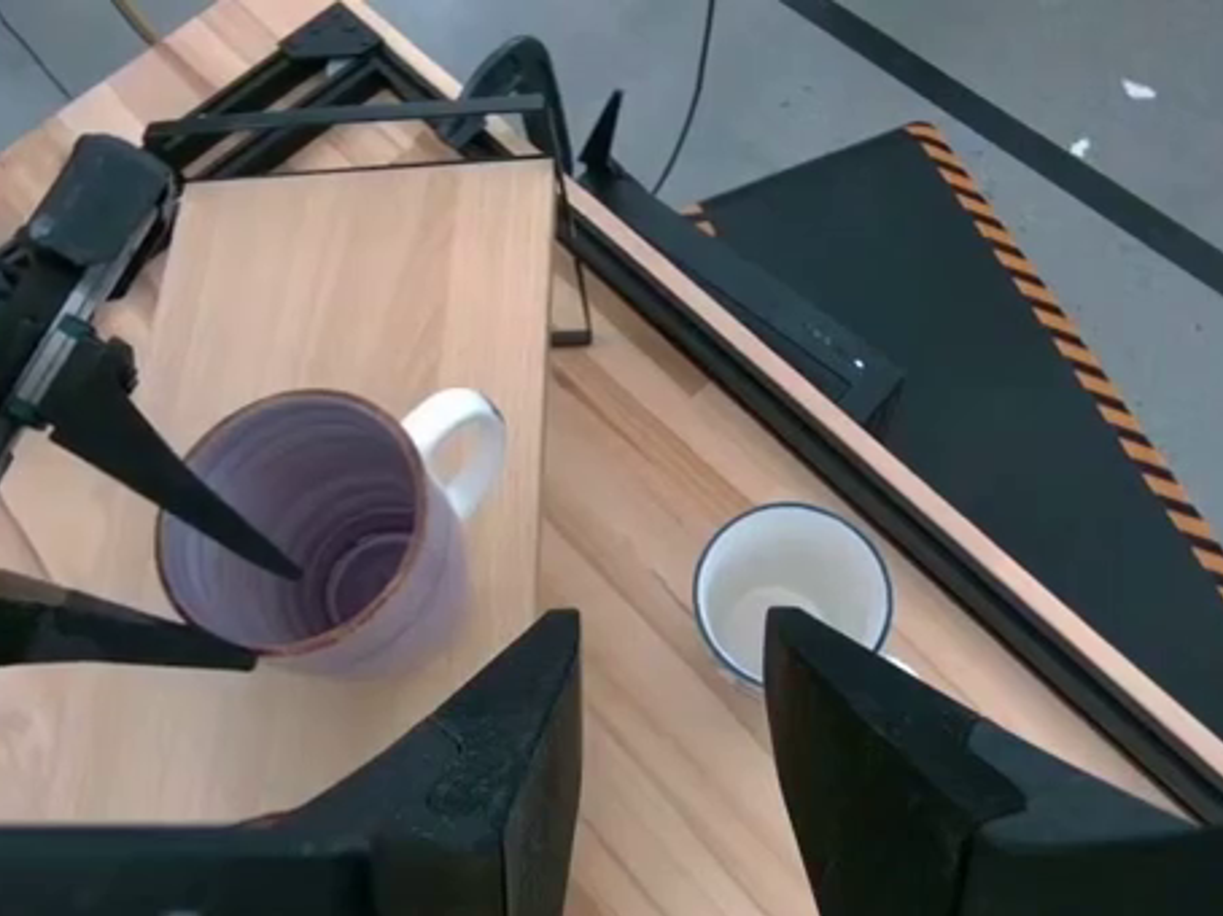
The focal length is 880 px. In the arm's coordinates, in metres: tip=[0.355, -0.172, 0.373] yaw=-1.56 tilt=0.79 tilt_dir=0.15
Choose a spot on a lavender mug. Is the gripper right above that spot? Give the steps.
Lavender mug: pixel (311, 459)
Where the gripper would land: (720, 824)
Offset right in the picture ≈ -0.119 m
Offset up in the picture ≈ 0.093 m
Picture right, in the arm's axes = (cos(yaw), sin(yaw)) = (cos(-1.56), sin(-1.56)) = (0.011, -1.000)
Picture up, in the arm's axes = (-sin(yaw), cos(yaw)) = (1.000, 0.011)
Move = offset right * picture right + offset up * picture up = -0.119 * (0.011, -1.000) + 0.093 * (1.000, 0.011) = (0.092, 0.120) m
New position = tip + move = (0.355, -0.172) + (0.092, 0.120) = (0.447, -0.052) m
Distance to move = sqrt(0.092^2 + 0.120^2) = 0.151 m
Lined up (within 0.02 m)? 0.151 >= 0.02, so no
